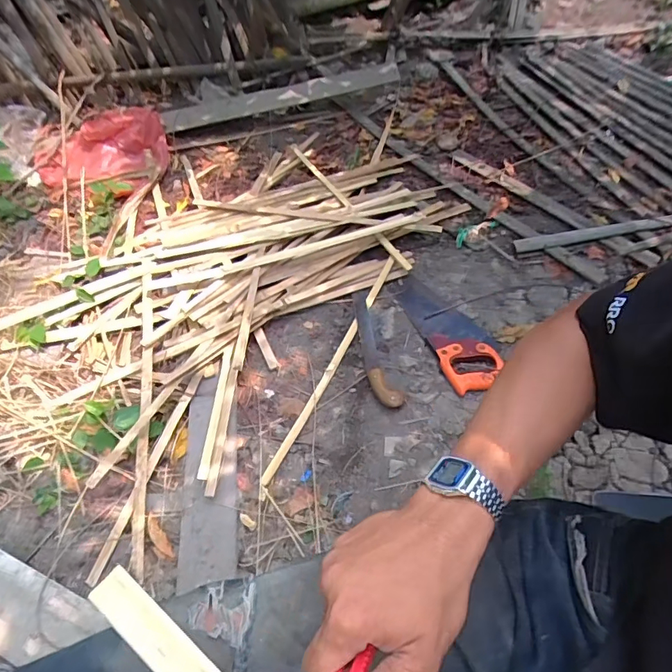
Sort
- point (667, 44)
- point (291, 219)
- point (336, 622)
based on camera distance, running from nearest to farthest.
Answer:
point (336, 622), point (291, 219), point (667, 44)

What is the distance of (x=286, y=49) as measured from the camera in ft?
4.753

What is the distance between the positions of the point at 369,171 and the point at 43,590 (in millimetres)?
1182

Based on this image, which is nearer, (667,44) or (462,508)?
(462,508)

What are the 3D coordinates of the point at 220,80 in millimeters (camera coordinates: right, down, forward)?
(-372, -821, 1484)

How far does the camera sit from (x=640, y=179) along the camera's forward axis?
46.80 inches

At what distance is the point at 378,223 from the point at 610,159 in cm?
68.3

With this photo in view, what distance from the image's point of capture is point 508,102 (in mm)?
1431

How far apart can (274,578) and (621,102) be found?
163.8 centimetres

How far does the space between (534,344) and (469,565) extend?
0.656 ft

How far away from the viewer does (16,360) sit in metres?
0.985

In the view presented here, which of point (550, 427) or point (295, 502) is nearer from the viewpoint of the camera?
point (550, 427)

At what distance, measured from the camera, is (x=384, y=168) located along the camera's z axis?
1299 millimetres

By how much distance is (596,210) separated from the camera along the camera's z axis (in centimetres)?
113.1

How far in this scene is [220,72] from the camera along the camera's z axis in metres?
1.459

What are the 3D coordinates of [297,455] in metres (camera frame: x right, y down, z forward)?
(-0.073, 0.226, 0.875)

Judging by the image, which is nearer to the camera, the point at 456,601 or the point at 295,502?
the point at 456,601

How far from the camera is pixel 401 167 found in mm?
1304

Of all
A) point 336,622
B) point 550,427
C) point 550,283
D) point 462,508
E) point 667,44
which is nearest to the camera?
point 336,622

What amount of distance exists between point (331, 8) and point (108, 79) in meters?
0.785

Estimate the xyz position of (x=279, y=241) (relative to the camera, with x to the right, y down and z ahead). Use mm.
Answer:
(-136, -226, 1105)

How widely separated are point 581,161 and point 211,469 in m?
1.208

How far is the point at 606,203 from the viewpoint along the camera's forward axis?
1.147 metres
